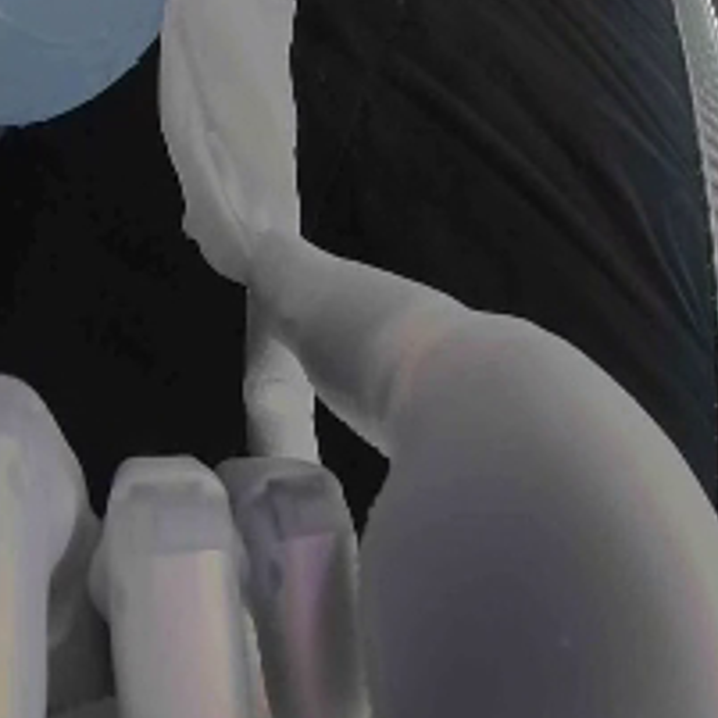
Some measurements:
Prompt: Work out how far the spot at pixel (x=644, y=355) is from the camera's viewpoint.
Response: 1.24 m

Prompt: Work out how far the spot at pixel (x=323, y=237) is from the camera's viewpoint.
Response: 0.86 m

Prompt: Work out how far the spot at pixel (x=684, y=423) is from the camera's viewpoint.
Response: 1.26 m

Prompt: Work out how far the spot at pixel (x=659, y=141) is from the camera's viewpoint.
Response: 1.53 m

